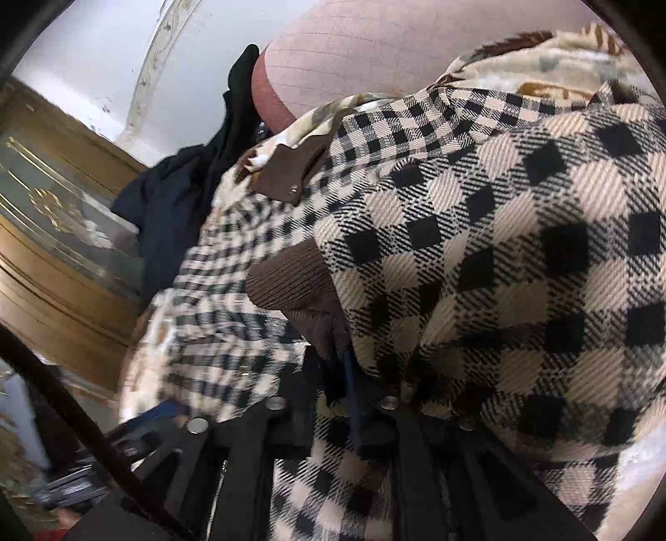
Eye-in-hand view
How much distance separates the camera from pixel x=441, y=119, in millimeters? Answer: 165 millimeters
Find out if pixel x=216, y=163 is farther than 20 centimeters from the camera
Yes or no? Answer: yes
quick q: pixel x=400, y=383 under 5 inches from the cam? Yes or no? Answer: yes
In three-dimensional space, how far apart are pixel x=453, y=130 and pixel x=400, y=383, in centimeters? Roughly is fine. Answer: 18 centimeters
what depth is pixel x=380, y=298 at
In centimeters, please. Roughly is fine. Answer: 9 centimeters
